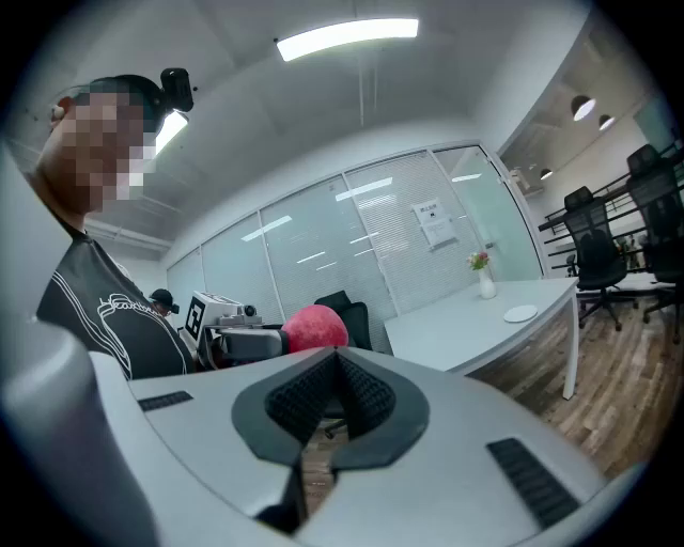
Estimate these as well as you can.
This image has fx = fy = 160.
depth reading for the point at 423,279	4.9 feet
the point at 351,127 distance from lens	6.0 feet
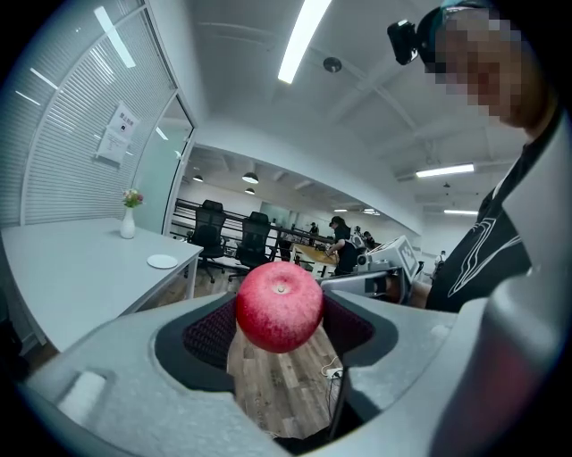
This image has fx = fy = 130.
depth reading for the point at 354,176	10.4 feet
the point at 300,112 distance from lens	8.5 feet
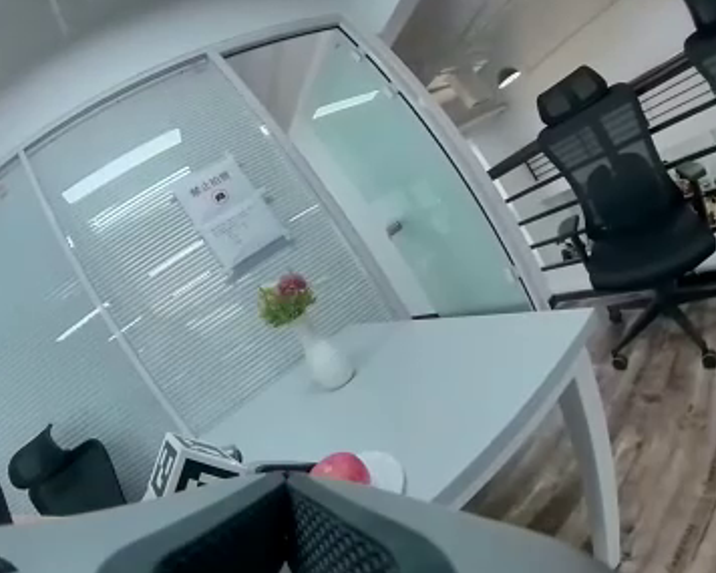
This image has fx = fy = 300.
depth reading for the point at 212,107	4.4 feet
the point at 210,332 distance from lens	3.8 feet
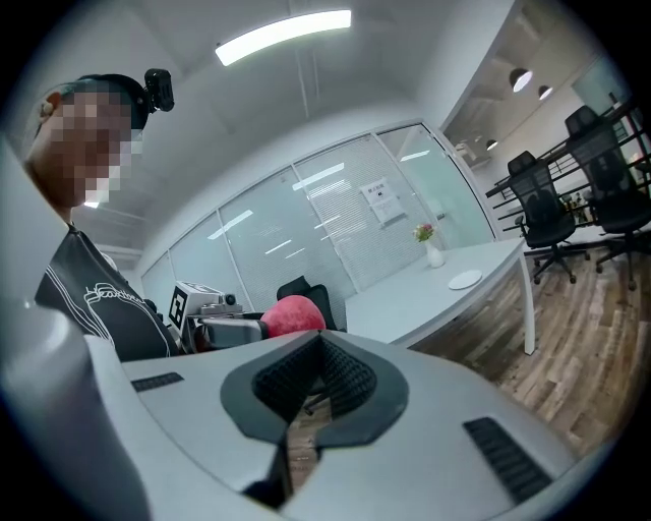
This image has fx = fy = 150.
depth reading for the point at 386,191	5.2 feet
the point at 328,172 distance from lens	5.5 feet
